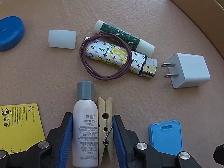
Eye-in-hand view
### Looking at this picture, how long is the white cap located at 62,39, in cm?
It measures roughly 3.2 cm.

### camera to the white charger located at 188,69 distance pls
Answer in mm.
The camera is 134 mm from the white charger located at 188,69.

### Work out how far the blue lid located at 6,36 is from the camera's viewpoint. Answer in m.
It's roughly 0.152 m from the lens.

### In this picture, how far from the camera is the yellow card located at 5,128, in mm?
Somewhere near 122 mm.

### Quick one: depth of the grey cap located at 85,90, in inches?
Estimated at 5.0 in.

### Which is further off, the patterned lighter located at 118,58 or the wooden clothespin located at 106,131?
The patterned lighter is more distant.

